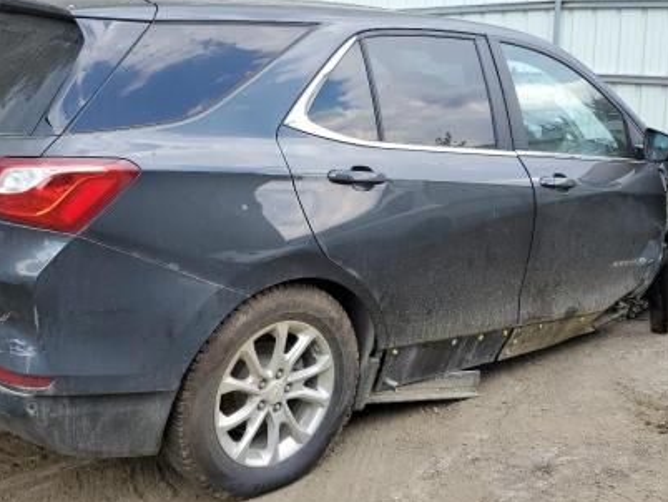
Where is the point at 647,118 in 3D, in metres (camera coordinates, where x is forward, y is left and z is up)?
(11.81, -4.04, 1.71)

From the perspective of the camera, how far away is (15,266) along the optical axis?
2719mm

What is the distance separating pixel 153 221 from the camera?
2861 millimetres

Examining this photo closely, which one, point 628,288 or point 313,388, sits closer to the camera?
point 313,388

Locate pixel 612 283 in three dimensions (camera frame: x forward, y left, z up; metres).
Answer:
(4.69, -1.42, -0.16)

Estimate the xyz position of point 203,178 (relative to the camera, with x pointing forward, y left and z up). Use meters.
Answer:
(2.96, 0.43, 0.24)

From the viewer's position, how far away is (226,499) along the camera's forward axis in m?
3.29

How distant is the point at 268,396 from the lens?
129 inches

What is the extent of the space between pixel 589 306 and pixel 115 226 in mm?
2693

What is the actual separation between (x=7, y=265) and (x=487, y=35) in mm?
2412

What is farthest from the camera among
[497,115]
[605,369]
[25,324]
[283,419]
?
[605,369]

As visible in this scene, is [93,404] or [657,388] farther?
[657,388]

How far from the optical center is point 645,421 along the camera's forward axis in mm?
4144

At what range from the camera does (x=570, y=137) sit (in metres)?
4.42

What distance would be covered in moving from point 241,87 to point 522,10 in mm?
10344

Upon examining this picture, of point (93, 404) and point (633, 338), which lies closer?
point (93, 404)

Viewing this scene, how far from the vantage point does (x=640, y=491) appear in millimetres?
3502

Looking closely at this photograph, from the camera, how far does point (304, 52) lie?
3.39 m

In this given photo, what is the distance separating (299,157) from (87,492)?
1.48 m

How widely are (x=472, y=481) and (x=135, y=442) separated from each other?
4.39 ft

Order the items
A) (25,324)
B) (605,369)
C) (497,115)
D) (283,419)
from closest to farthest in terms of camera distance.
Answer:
(25,324)
(283,419)
(497,115)
(605,369)

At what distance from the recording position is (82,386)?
2.82 m

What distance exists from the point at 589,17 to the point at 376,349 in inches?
383
